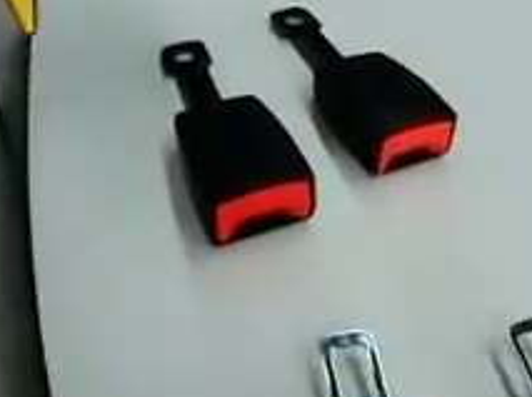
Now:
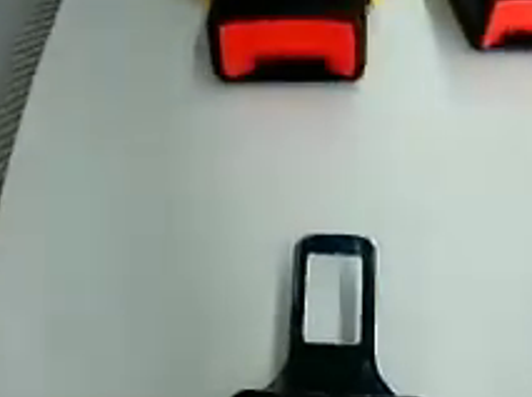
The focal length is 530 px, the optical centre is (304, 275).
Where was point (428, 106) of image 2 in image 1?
[356, 225]
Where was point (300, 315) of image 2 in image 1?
[336, 391]
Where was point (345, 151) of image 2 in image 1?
[312, 274]
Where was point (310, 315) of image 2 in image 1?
[341, 389]
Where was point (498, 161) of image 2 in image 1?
[415, 251]
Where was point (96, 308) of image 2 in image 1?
out of view
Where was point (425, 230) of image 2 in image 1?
[384, 314]
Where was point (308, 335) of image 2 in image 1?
out of view
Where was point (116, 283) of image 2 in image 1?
out of view
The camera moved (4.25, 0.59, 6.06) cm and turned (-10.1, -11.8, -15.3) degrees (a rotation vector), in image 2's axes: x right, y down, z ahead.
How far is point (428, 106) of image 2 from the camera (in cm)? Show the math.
Same point in image 1: (356, 225)
Lens distortion: too large to triangulate
Depth ≈ 16.8 cm
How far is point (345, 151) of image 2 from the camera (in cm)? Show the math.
Same point in image 1: (312, 274)
Lens distortion: small
Corrected for the turn = (312, 274) rotated by (10.1, 11.8, 15.3) degrees = (436, 196)
Disparity in x = 436 - 345 = 91 px
Pixels from centre = 436 - 304 = 132 px
Depth = (focal length · move right - pixels from centre · move ahead) / disparity = (530 · 4.25 - 132 · 6.06) / 91 = (2252.5 - 799.92) / 91 = 1452.58 / 91 = 16.0 cm
